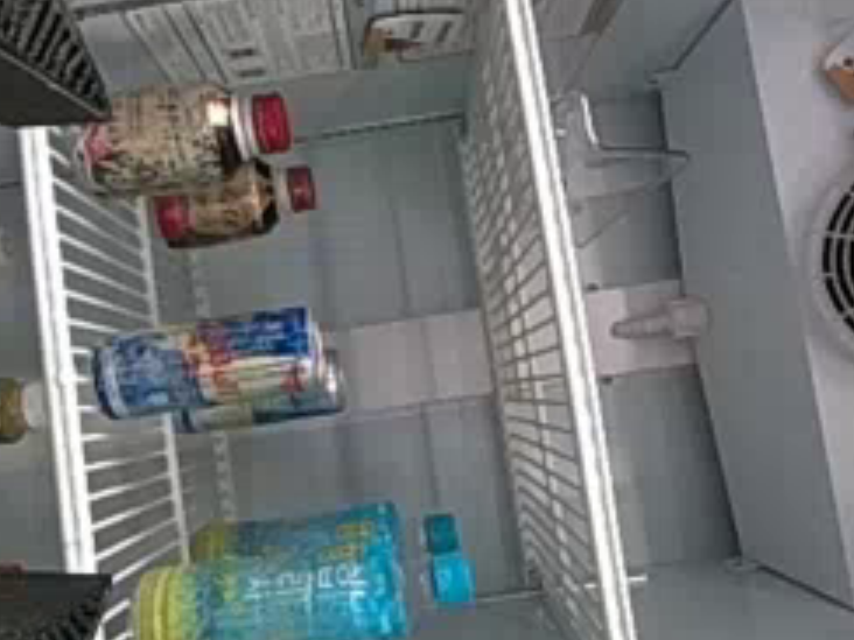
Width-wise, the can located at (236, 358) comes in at 48 mm.
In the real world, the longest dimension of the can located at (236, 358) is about 131 mm.
